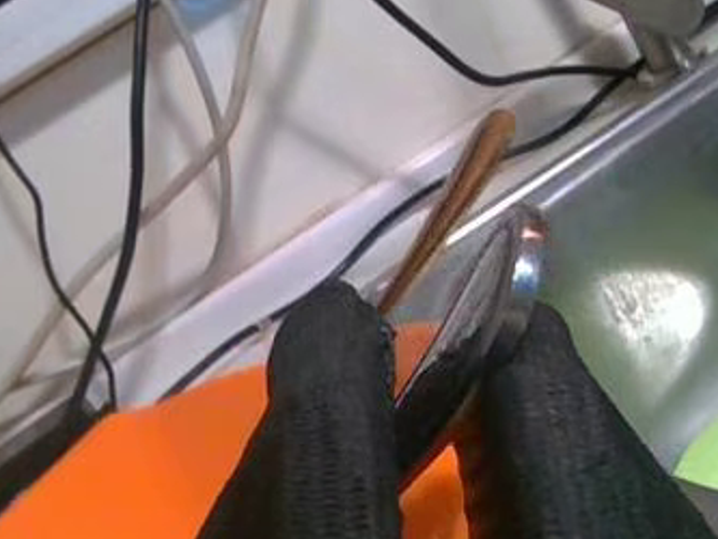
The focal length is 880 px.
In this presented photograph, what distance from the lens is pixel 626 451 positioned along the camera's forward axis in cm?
7.1

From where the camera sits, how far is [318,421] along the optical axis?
71 millimetres

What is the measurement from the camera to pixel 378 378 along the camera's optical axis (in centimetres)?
7.7

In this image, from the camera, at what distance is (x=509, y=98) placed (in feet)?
1.844

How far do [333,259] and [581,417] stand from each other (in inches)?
18.47

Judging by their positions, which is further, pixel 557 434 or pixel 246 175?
pixel 246 175

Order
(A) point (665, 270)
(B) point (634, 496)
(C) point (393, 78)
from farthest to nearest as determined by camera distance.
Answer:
(C) point (393, 78) > (A) point (665, 270) > (B) point (634, 496)

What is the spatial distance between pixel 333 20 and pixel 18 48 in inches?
7.31

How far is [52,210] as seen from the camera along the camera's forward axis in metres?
0.518

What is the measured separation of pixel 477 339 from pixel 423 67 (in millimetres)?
492

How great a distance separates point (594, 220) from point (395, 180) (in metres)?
0.139

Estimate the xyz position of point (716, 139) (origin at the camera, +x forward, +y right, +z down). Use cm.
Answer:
(48.2, 19.8, -7.2)

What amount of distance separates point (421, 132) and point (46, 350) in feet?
0.879

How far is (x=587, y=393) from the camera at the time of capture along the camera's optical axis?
0.248 feet

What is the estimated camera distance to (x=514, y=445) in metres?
0.072

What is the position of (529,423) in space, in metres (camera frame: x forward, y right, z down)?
(0.073, 0.014, 0.013)

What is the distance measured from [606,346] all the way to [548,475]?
403mm

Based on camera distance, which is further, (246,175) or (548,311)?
(246,175)

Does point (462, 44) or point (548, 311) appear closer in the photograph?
point (548, 311)

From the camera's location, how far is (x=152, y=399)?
521mm

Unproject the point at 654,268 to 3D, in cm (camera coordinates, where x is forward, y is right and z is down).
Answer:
(47.4, 16.1, -0.1)

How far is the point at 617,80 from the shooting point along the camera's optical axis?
54.9 cm

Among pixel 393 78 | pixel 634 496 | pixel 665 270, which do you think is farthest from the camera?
pixel 393 78
